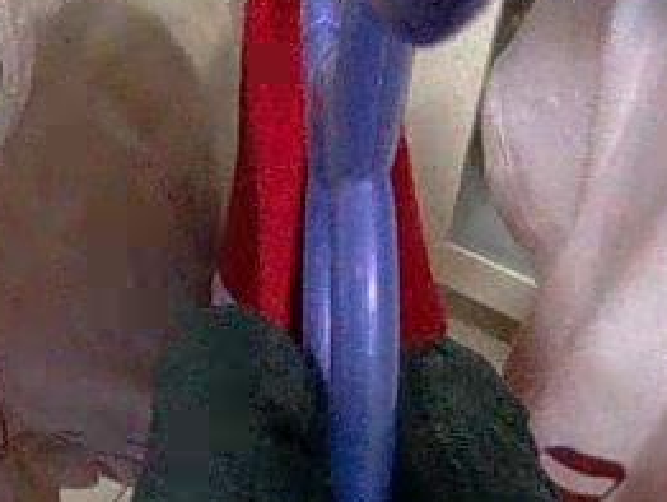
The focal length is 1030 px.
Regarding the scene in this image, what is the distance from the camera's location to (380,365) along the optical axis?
0.077m

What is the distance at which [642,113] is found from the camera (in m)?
0.273

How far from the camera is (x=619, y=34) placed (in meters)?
0.281

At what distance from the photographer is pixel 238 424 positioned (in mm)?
72

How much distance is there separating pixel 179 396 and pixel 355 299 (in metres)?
0.015

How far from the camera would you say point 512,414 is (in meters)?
0.081

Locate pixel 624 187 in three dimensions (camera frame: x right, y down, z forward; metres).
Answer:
(0.077, -0.017, 0.281)

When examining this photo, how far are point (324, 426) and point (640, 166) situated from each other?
0.709 ft

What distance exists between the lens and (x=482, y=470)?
2.88 inches

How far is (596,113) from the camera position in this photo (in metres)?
0.294

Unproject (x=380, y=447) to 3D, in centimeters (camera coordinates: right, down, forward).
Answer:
(0.3, 1.4, 7.6)

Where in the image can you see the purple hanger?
[347, 225]

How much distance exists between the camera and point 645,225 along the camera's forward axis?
27.3cm
